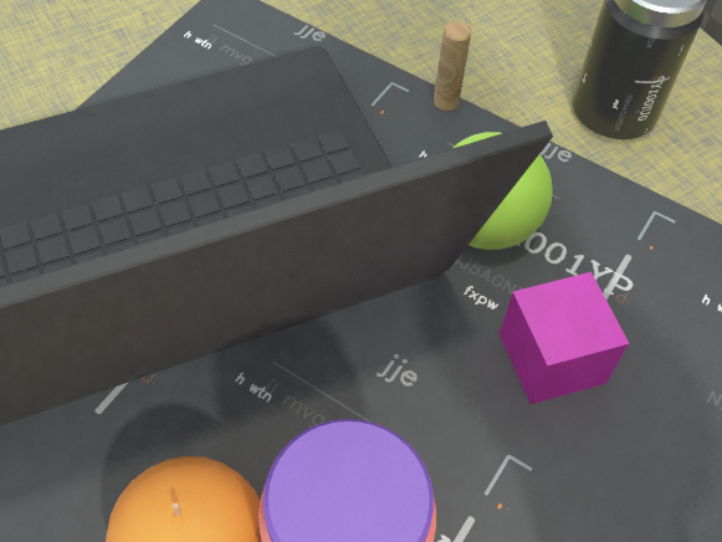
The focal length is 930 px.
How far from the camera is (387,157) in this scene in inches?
24.04

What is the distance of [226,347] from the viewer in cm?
53.6

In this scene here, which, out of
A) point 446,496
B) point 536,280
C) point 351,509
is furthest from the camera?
point 536,280

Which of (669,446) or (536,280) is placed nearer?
(669,446)

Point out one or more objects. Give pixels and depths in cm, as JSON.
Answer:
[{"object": "laptop", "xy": [165, 284], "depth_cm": 38.1}, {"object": "jar", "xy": [639, 47], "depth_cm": 56.8}, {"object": "cylinder", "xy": [451, 65], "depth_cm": 61.1}, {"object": "cube", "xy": [562, 337], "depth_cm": 49.6}]

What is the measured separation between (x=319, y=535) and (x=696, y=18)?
0.393 metres

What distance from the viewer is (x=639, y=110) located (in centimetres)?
61.1

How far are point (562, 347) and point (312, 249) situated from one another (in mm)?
160

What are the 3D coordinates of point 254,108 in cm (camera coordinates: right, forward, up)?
(-7.3, 62.8, 11.0)

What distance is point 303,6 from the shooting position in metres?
0.707

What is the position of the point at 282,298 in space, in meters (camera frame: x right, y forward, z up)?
(-0.040, 0.478, -0.014)

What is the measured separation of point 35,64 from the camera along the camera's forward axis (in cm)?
66.4

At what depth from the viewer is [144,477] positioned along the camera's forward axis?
0.433m

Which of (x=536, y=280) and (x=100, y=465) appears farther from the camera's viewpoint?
(x=536, y=280)

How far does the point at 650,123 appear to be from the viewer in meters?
0.630

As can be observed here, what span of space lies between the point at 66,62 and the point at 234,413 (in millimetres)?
308

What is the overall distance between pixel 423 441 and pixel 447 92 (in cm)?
24.9

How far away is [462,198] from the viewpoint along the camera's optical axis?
42.7 cm
